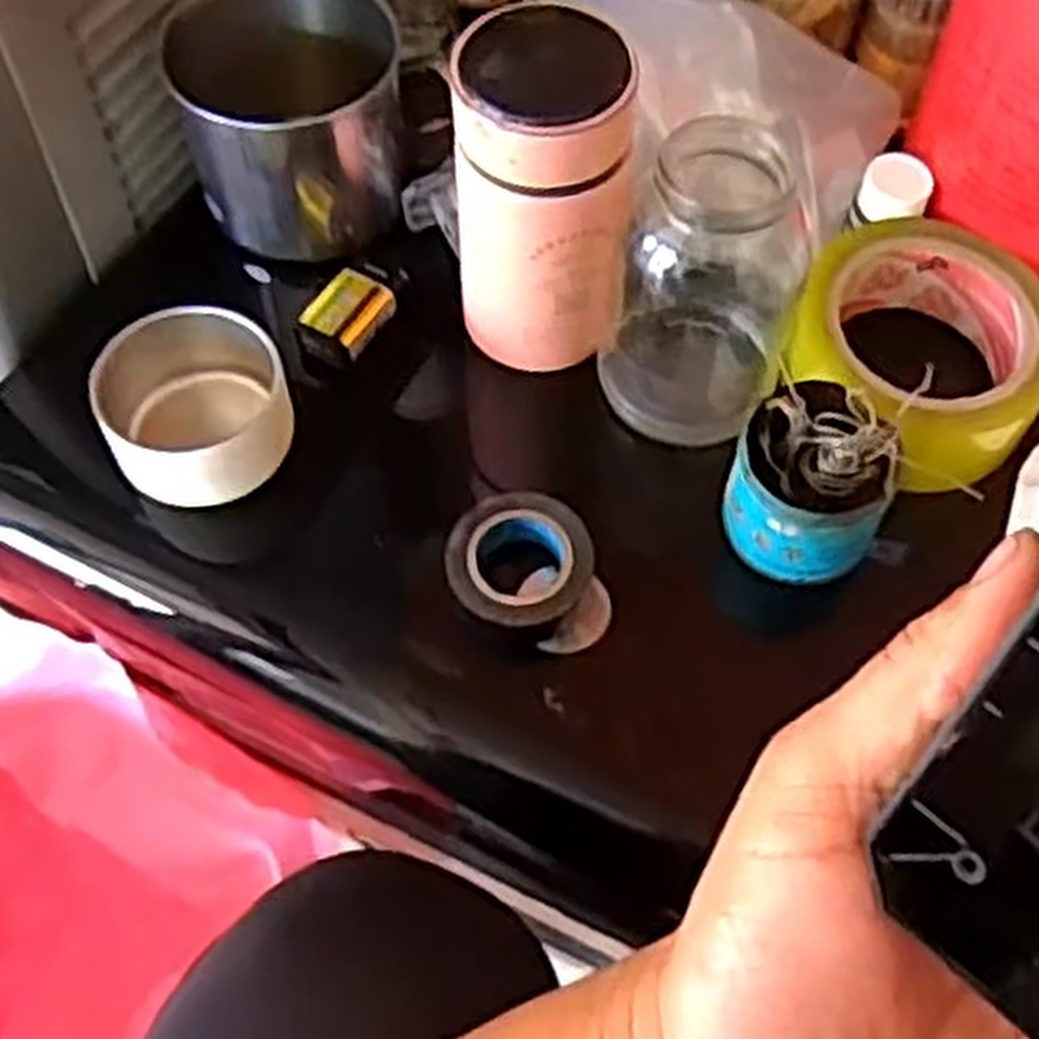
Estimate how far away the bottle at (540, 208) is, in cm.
46.5
